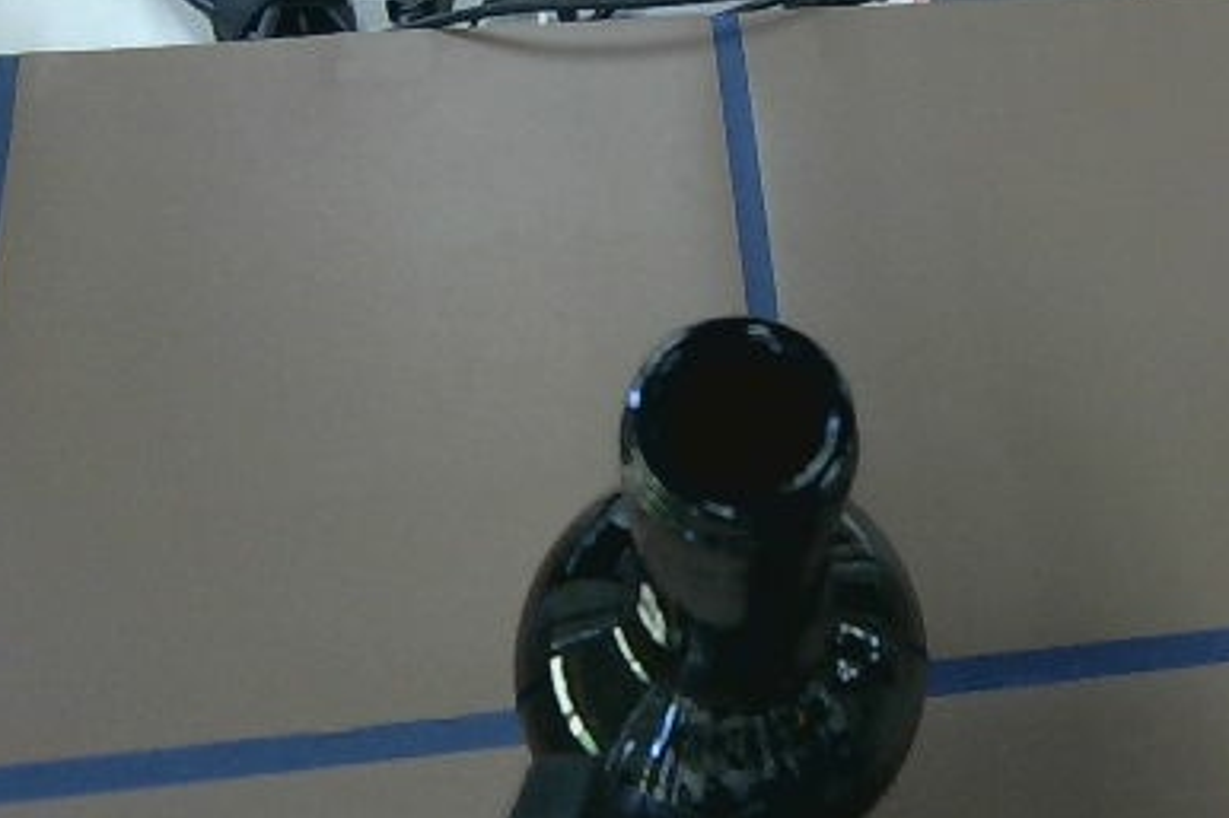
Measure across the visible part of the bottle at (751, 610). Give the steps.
True span ≈ 6.7 cm
Edges: (573, 523), (922, 694)
Span in pixels = √((922 - 573)² + (694 - 523)²) = 389 px
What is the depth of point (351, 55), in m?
0.51
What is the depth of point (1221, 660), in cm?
42.0
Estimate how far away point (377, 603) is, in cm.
41.2
